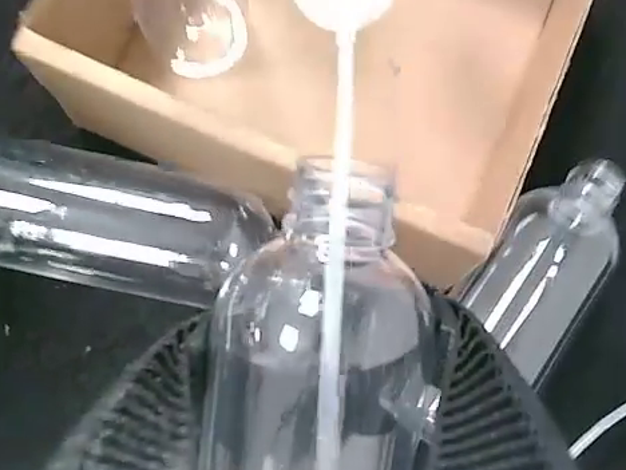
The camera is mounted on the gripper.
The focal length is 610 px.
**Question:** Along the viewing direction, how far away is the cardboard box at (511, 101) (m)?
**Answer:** 0.238 metres

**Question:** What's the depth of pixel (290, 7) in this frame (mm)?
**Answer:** 249 millimetres

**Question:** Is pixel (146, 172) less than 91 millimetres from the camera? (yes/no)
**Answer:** no

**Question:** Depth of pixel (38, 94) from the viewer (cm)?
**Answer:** 23.8 centimetres

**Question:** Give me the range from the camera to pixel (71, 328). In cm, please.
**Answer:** 21.3 centimetres

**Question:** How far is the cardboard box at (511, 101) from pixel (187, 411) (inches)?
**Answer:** 7.4 inches

